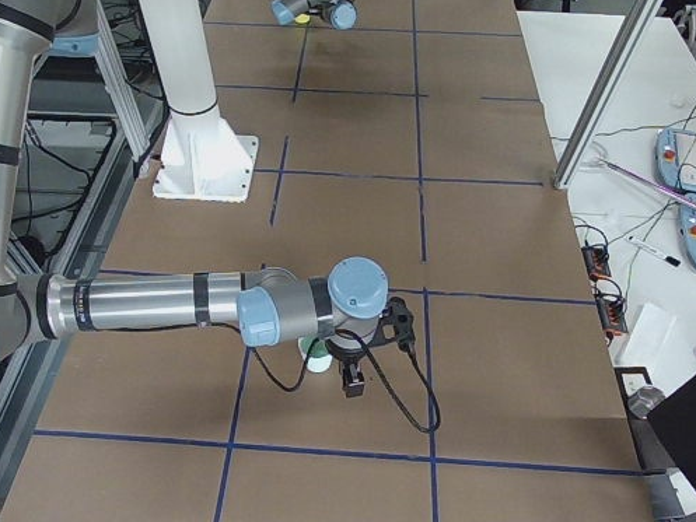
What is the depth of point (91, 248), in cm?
240.0
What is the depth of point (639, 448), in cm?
103.4
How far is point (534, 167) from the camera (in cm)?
149.9
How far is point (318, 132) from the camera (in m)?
1.588
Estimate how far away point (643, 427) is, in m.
1.069
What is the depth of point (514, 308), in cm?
121.4
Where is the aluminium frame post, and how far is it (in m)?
(608, 93), 1.185 m
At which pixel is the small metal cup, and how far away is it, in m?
(643, 400), 1.088 m
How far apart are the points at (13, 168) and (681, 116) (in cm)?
205.0
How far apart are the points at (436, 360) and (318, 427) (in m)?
0.300
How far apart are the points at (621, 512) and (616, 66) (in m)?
0.927
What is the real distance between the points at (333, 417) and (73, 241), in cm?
175.8
